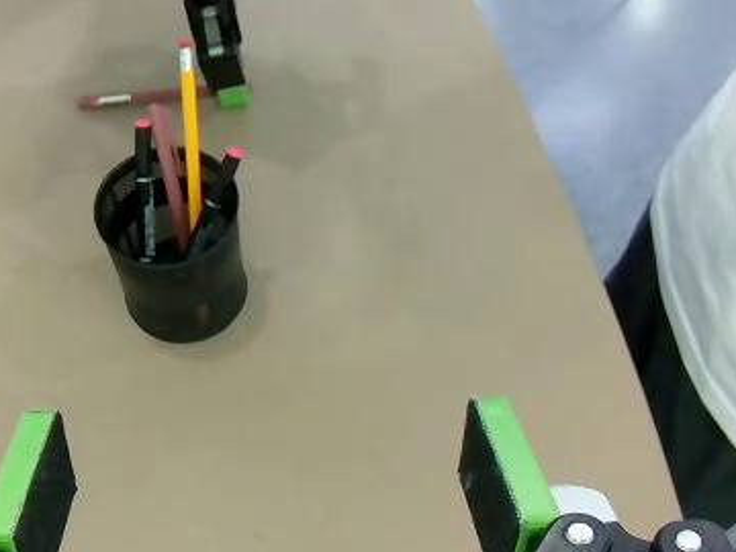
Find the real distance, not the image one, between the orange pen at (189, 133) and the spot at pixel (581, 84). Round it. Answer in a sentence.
It's about 1.73 m.
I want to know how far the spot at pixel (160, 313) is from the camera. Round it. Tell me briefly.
Depth: 0.43 m.
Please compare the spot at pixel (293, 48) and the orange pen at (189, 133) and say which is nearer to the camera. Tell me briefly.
Looks like the orange pen at (189, 133).
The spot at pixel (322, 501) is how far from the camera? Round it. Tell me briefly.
Estimated at 0.42 m.
